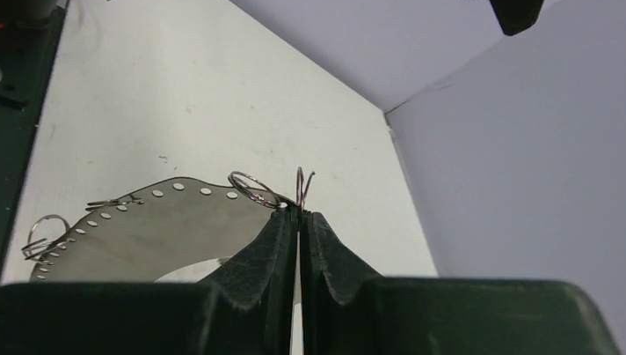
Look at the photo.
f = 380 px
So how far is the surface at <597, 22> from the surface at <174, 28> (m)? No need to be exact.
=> 0.75 m
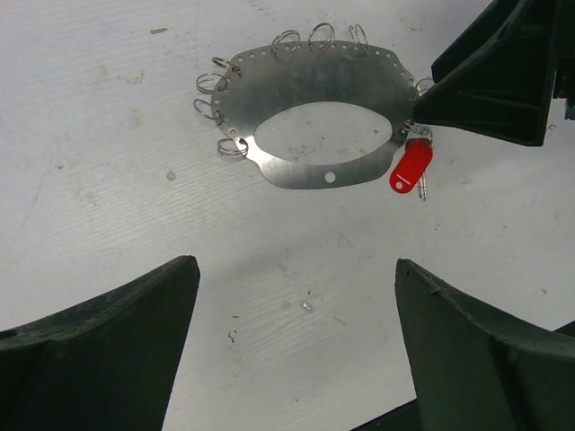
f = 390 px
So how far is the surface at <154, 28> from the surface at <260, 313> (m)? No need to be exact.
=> 0.23 m
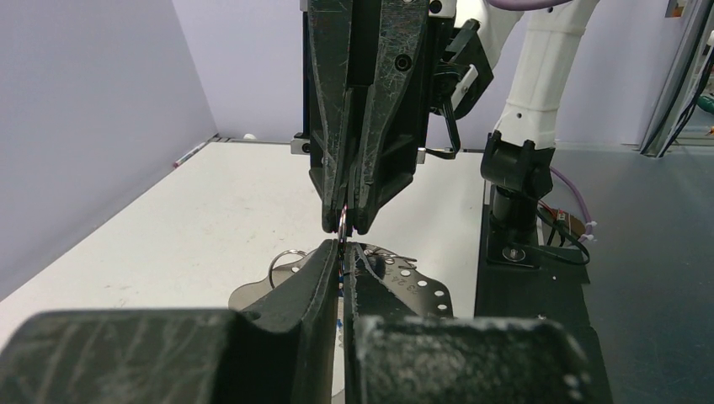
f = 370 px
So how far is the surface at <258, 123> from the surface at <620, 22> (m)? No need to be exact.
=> 0.81 m
